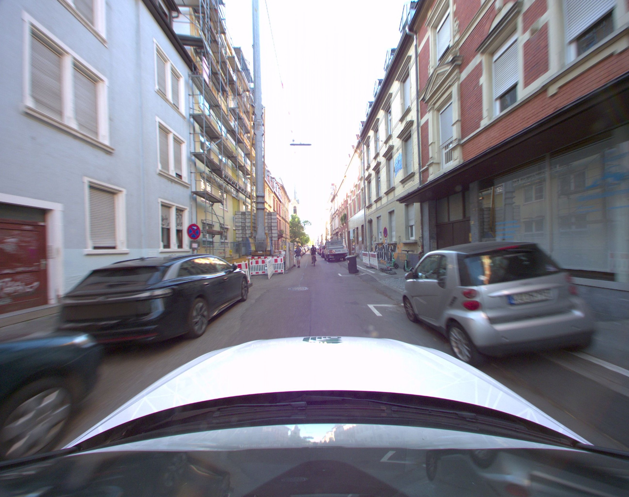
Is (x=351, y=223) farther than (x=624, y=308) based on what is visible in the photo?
Yes

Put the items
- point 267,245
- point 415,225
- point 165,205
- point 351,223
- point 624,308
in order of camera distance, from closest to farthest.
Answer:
point 624,308, point 165,205, point 415,225, point 267,245, point 351,223

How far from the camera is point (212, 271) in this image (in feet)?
17.7

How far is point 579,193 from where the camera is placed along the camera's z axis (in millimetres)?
5165

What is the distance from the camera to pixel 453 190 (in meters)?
8.97

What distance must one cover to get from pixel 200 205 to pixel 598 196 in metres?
15.6

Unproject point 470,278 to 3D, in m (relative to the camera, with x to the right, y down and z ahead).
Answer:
(2.00, 0.40, 3.09)

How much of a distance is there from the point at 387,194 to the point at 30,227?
53.6 feet

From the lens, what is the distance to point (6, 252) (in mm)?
5242

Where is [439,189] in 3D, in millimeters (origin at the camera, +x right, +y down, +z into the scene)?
(4441, -2104, 8681)

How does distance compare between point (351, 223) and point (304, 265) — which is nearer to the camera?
point (304, 265)

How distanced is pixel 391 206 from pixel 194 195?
12.0 m

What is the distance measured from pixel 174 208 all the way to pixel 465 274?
11958 mm

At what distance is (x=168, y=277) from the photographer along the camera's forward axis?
3.88 meters

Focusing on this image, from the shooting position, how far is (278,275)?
45.6ft

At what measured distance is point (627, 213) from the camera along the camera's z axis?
421cm

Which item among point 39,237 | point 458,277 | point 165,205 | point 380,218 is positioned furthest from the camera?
point 380,218

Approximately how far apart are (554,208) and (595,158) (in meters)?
1.22

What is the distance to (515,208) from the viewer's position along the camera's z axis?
6.82 m

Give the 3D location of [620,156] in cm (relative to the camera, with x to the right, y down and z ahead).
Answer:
(530, -157, 414)

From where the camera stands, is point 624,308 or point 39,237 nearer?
point 624,308

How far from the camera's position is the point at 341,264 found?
21211 mm

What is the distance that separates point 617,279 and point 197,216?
618 inches
